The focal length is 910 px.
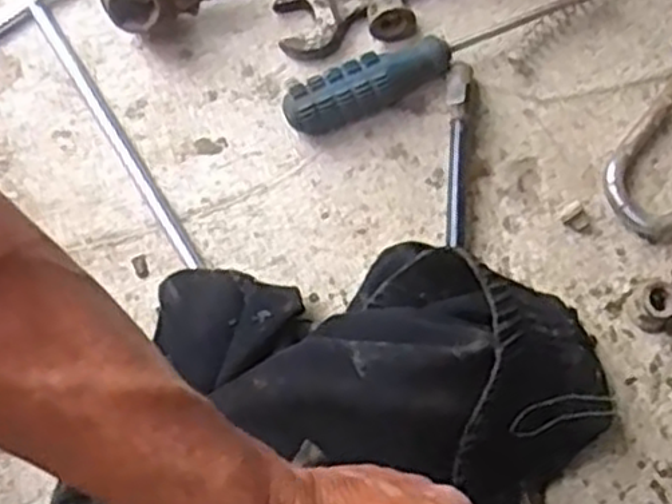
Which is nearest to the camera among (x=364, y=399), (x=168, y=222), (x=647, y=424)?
(x=364, y=399)

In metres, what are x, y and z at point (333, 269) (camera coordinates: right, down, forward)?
(-0.001, 0.009, 0.494)

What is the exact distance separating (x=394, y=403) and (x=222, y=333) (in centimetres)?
9.5

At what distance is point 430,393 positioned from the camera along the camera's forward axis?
402 mm

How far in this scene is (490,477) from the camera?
0.427 metres

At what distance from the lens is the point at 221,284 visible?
457 mm

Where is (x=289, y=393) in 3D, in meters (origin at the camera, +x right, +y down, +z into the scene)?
(-0.020, 0.063, 0.404)

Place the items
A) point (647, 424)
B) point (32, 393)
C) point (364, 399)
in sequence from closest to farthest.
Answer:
point (32, 393)
point (364, 399)
point (647, 424)

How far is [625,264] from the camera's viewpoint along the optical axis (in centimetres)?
49.0

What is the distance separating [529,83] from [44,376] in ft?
1.128

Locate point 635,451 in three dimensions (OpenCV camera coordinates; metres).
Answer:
(0.155, 0.103, 0.462)

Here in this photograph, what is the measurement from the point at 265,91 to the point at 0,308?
287 millimetres

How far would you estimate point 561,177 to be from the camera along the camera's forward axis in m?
0.505

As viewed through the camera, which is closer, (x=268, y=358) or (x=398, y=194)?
(x=268, y=358)

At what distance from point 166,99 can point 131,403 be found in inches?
11.30

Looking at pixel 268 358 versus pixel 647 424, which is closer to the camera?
pixel 268 358

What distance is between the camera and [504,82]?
0.519 meters

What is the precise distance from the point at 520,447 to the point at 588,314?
3.82 inches

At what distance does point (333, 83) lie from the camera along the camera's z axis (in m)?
0.496

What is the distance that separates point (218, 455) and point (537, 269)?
25.5 centimetres

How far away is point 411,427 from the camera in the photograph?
0.404 m

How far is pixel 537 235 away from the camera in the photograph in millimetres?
496

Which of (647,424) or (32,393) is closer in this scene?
(32,393)
